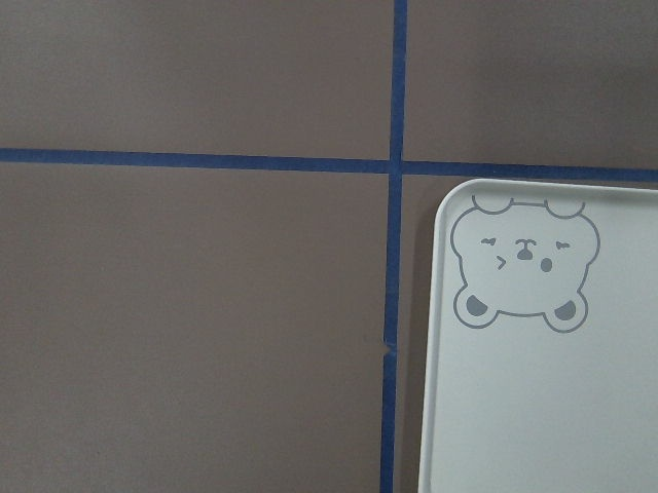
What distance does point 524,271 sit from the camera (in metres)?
0.357

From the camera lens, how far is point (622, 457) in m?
0.360

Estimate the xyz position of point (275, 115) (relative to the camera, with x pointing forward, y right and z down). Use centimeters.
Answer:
(35.2, -4.0, -9.8)

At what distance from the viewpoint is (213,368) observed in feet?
1.162

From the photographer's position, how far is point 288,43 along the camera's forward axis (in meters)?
0.351

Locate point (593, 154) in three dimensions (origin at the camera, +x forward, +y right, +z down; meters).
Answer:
(0.358, 0.198, -0.071)

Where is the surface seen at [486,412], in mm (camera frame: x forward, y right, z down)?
(357, 117, 122)

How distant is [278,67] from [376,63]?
0.073 meters

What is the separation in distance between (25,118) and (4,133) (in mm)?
18

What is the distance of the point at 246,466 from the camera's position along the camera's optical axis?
356 millimetres

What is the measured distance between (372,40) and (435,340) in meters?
0.226

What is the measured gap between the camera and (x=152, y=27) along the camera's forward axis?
348 mm

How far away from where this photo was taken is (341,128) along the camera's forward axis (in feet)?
1.158

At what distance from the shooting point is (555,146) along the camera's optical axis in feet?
1.171

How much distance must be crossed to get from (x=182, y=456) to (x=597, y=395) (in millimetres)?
314

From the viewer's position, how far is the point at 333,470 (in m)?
0.357

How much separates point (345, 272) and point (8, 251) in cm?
24.8

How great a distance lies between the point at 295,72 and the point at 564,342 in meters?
0.284
